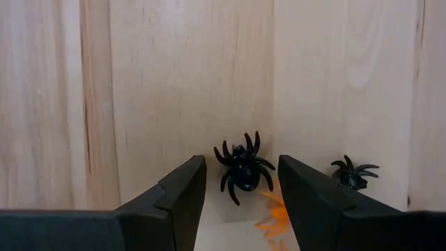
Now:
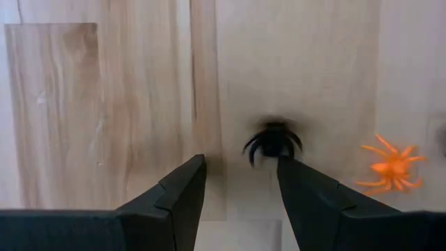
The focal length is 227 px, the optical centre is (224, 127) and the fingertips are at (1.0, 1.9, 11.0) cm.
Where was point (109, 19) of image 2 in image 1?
out of view
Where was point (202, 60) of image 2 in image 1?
[96, 109]
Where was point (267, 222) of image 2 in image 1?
out of view
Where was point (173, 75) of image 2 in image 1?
[61, 126]
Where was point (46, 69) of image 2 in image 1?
out of view
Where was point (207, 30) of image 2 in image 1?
[101, 75]
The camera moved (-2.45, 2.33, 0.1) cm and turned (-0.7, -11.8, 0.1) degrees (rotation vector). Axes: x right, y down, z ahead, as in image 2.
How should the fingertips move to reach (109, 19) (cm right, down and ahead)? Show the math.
Same point in image 1: out of view, so can't triangulate
Depth ≈ 10.6 cm
Right of the camera = (x − centre x) × depth ÷ focal length = (109 − 224) × 10.6 ÷ 227 = -5.4 cm
Down from the camera = (y − centre y) × depth ÷ focal length = (19 − 127) × 10.6 ÷ 227 = -5.0 cm
Offset = (right, down, depth) − fingertips = (-5.4, -5.0, 10.6) − (1.0, 1.9, 11.0) = (-6.4, -6.9, -0.4) cm
Between the fingers? no
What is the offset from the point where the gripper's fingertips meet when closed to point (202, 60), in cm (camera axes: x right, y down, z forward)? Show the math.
Same point in image 1: (96, 109)
Lens distortion: small
Without the rotation = (96, 109) rotated by (0.7, 11.8, -0.1) degrees = (152, 108)
Disparity in x = 152 − 202 = -50 px
Pixels from centre = 152 − 224 = -72 px
Depth = (focal length × move right − pixels from centre × move ahead) ÷ disparity = (227 × (-2.45) − (-72) × 0.1) ÷ (-50) = (-556.15 − (-7.2)) ÷ (-50) = -548.95 ÷ (-50) = 11.0 cm
Right of the camera = (x − centre x) × depth ÷ focal length = (202 − 224) × 11.0 ÷ 227 = -1.1 cm
Down from the camera = (y − centre y) × depth ÷ focal length = (60 − 127) × 11.0 ÷ 227 = -3.2 cm
Offset = (right, down, depth) − fingertips = (-1.1, -3.2, 11.0) − (1.0, 1.9, 11.0) = (-2.1, -5.1, 0.0) cm
Between the fingers? no
